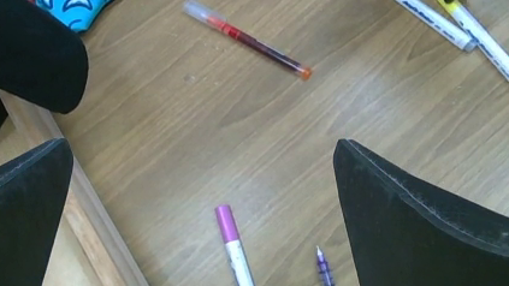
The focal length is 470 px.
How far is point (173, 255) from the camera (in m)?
0.401
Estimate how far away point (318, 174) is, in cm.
40.0
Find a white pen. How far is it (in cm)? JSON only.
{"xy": [436, 21], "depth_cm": 41.6}
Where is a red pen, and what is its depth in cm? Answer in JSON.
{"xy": [191, 6], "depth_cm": 46.4}
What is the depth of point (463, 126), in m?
0.391
